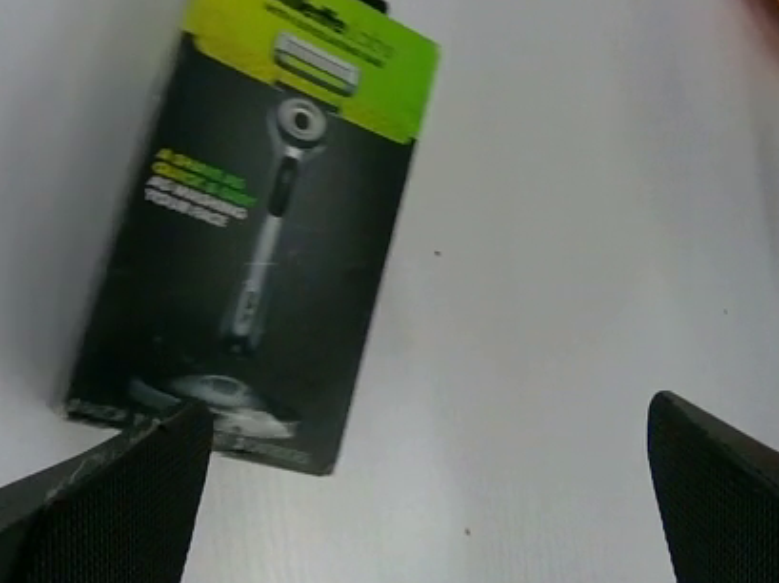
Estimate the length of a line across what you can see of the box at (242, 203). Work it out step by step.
Actual span ≈ 9.5 cm
Endpoints: (137, 170), (388, 249)
Span in pixels = √((388 - 137)² + (249 - 170)²) = 263 px
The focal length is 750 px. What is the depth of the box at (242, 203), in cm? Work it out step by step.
Distance = focal length · actual span / span in pixels = 750 · 9.5 / 263 = 27.1 cm
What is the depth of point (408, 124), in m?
0.302
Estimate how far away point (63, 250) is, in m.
0.283
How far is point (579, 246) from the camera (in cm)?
41.4
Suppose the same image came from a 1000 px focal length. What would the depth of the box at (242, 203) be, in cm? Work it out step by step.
Distance = focal length · actual span / span in pixels = 1000 · 9.5 / 263 = 36.1 cm
